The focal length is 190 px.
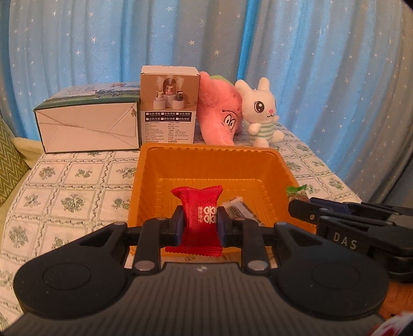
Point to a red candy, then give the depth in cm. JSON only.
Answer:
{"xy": [200, 220], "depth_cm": 13.9}

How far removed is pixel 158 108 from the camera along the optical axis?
0.424 m

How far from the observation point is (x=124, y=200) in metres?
0.323

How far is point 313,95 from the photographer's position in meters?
0.689

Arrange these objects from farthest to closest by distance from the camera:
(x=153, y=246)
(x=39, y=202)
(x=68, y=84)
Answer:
(x=68, y=84), (x=39, y=202), (x=153, y=246)

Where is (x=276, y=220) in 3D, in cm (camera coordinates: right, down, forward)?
(13.7, 10.4, 32.4)

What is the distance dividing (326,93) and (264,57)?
0.355 meters

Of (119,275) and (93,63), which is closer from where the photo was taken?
(119,275)

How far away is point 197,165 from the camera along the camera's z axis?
372 mm

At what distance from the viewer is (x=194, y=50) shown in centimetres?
60.7

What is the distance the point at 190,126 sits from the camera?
46.9 cm

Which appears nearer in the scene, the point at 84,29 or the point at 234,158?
the point at 234,158

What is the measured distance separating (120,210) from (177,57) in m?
0.575

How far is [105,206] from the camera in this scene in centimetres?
30.4

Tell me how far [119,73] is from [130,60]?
67 millimetres

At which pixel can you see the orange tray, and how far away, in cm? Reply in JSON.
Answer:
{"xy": [214, 152], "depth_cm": 36.4}

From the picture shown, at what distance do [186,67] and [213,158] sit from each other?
25.2 centimetres

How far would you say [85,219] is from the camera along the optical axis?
273 mm

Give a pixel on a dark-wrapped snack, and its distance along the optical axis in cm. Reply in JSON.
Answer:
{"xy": [236, 208], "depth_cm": 31.1}

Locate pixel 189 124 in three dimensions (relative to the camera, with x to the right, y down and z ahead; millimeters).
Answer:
(-31, -97, 464)

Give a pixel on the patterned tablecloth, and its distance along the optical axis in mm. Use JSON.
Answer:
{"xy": [64, 181], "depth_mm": 330}
